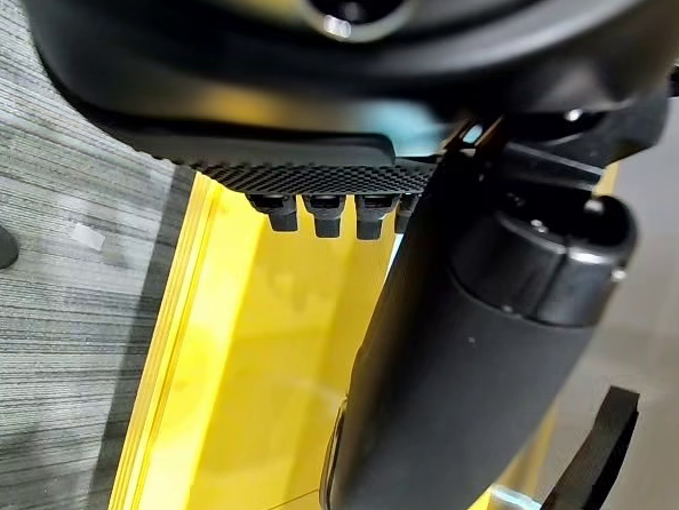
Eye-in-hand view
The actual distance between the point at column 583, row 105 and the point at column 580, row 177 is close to 1.5 cm.
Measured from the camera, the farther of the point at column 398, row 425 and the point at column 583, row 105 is the point at column 398, row 425.
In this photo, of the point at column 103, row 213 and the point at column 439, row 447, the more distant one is the point at column 103, row 213.
